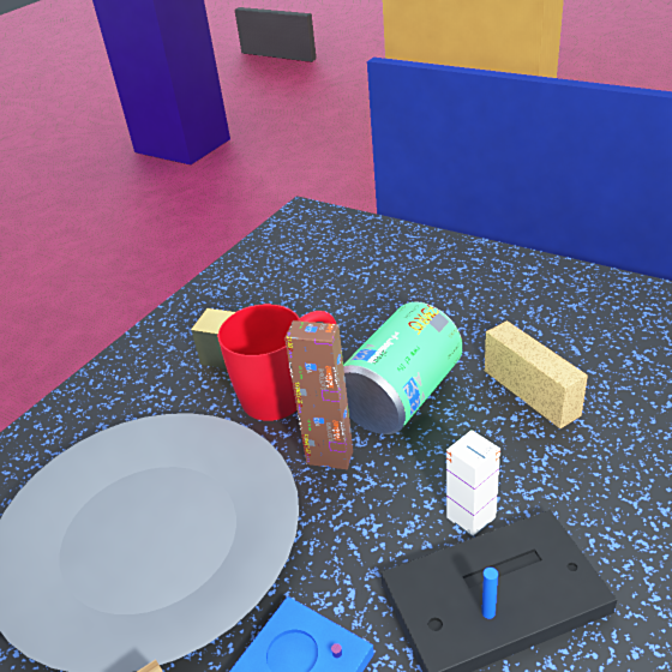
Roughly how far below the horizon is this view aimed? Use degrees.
38°

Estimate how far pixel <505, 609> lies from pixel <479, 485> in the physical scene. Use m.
0.085 meters

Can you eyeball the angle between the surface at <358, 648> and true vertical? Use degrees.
90°

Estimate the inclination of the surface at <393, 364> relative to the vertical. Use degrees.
66°

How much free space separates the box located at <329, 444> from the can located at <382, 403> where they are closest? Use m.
0.025 meters

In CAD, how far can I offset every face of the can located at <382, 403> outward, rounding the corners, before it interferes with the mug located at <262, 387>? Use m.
0.033 meters

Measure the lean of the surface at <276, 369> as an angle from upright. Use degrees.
2°

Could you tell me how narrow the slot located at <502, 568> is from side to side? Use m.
0.010 meters

